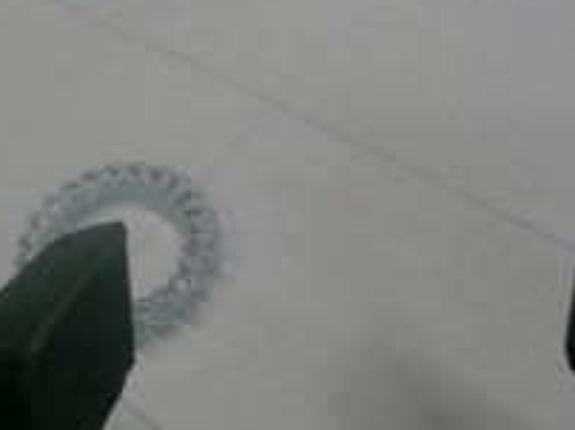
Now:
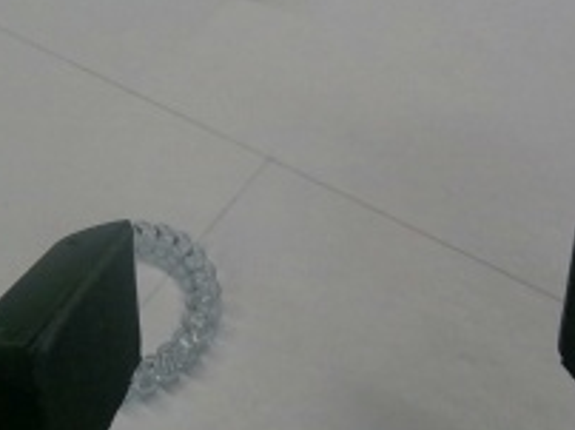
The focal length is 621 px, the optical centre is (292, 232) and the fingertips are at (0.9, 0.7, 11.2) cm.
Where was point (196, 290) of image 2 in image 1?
[195, 232]
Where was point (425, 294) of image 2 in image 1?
[437, 244]
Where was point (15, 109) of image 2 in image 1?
[12, 51]
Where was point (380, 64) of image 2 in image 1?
[392, 12]
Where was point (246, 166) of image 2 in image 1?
[251, 112]
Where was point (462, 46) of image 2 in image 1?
out of view
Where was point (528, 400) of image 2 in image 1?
[546, 355]
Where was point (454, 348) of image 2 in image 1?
[467, 300]
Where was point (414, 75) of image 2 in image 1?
[428, 24]
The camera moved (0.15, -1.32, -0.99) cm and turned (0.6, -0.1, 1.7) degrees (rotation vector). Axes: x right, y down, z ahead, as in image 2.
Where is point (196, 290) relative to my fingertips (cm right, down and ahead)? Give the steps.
Same point in image 1: (195, 232)
Lens distortion: small
Corrected for the turn = (195, 232) rotated by (-0.6, 0.1, -1.7) degrees = (196, 241)
Shift in y = 241 − 290 = -49 px
Pixels from centre = 241 − 232 = 9 px
Depth = (focal length × move down − pixels from centre × move ahead) ÷ shift = (621 × (-1.32) − 9 × (-0.99)) ÷ (-49) = (-819.72 − (-8.91)) ÷ (-49) = -810.81 ÷ (-49) = 16.5 cm
Right of the camera = (x − centre x) × depth ÷ focal length = (196 − 292) × 16.5 ÷ 621 = -2.6 cm
Down from the camera = (y − centre y) × depth ÷ focal length = (290 − 232) × 16.5 ÷ 621 = 1.5 cm
From the fingertips = (right, down, depth) − fingertips = (-2.6, 1.5, 16.5) − (0.9, 0.7, 11.2) = (-3.5, 0.8, 5.3) cm
Is that point where the fingertips would close? no
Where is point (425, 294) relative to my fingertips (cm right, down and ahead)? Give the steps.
Same point in image 1: (437, 244)
Lens distortion: small
Corrected for the turn = (437, 244) rotated by (-0.6, 0.1, -1.7) degrees = (439, 246)
Shift in y = 246 − 294 = -48 px
Pixels from centre = 246 − 232 = 14 px
Depth = (focal length × move down − pixels from centre × move ahead) ÷ shift = (621 × (-1.32) − 14 × (-0.99)) ÷ (-48) = (-819.72 − (-13.86)) ÷ (-48) = -805.86 ÷ (-48) = 16.8 cm
Right of the camera = (x − centre x) × depth ÷ focal length = (425 − 292) × 16.8 ÷ 621 = 3.6 cm
Down from the camera = (y − centre y) × depth ÷ focal length = (294 − 232) × 16.8 ÷ 621 = 1.7 cm
From the fingertips = (right, down, depth) − fingertips = (3.6, 1.7, 16.8) − (0.9, 0.7, 11.2) = (2.7, 1.0, 5.6) cm
Is that point where the fingertips would close? no
